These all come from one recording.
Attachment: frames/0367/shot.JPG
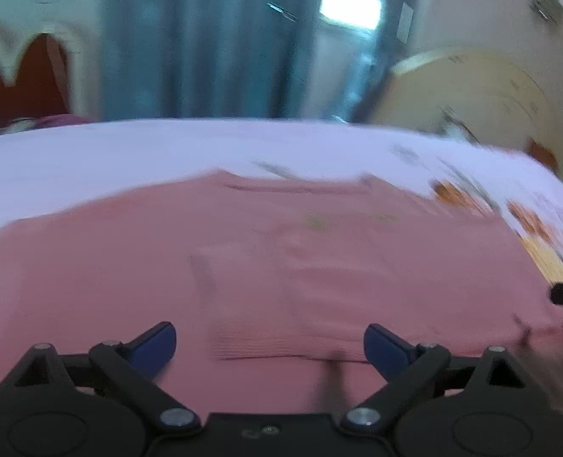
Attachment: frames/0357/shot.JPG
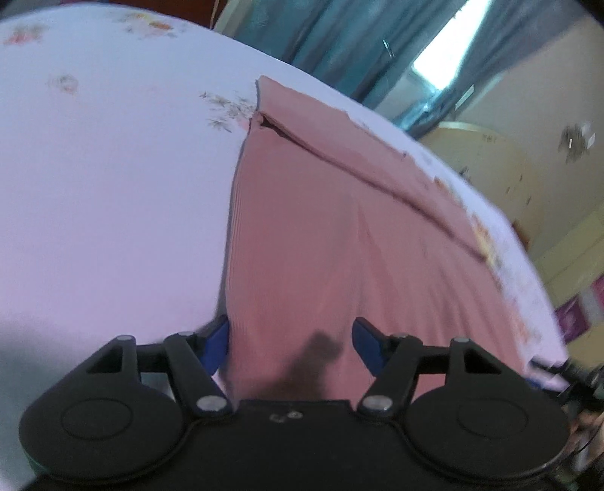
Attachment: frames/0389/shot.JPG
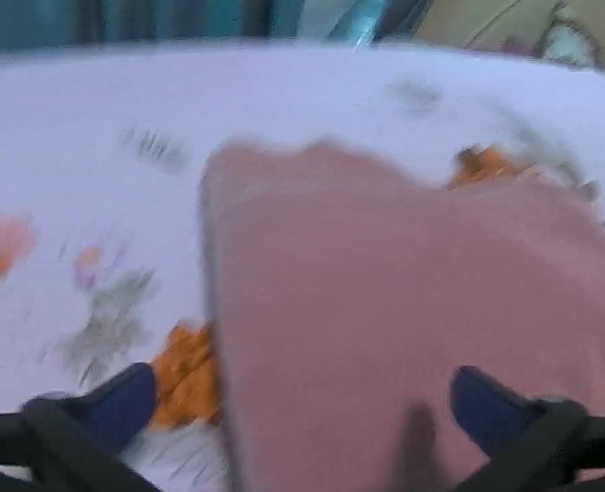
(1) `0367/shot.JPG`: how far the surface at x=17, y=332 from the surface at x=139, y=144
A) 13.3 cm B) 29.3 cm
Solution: B) 29.3 cm
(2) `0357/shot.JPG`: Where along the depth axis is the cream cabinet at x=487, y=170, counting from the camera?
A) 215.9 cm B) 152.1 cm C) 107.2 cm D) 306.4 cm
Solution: B) 152.1 cm
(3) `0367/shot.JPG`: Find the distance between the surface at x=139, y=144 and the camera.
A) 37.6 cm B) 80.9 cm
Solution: A) 37.6 cm
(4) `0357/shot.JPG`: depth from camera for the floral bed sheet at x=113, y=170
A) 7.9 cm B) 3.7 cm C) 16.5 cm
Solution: C) 16.5 cm
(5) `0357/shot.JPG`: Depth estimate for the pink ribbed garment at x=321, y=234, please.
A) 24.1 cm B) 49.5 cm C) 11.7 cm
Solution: A) 24.1 cm
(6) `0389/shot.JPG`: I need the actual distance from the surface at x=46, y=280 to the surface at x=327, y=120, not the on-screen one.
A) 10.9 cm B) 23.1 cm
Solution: B) 23.1 cm
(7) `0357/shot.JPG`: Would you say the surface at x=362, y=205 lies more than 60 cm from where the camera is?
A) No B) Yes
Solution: A) No
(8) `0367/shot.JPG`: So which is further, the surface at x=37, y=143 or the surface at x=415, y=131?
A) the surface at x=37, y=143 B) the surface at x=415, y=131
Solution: B) the surface at x=415, y=131
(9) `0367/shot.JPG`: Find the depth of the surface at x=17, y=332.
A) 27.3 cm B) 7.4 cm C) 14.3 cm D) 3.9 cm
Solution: C) 14.3 cm
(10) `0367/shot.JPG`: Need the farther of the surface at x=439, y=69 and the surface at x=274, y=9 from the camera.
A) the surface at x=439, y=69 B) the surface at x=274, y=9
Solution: A) the surface at x=439, y=69
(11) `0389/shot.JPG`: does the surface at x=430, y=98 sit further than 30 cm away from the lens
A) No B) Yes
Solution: B) Yes
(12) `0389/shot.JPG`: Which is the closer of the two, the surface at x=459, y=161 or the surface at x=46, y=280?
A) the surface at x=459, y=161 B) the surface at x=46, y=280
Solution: B) the surface at x=46, y=280
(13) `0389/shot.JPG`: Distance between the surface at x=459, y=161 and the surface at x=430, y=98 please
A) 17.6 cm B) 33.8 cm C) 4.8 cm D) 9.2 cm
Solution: D) 9.2 cm
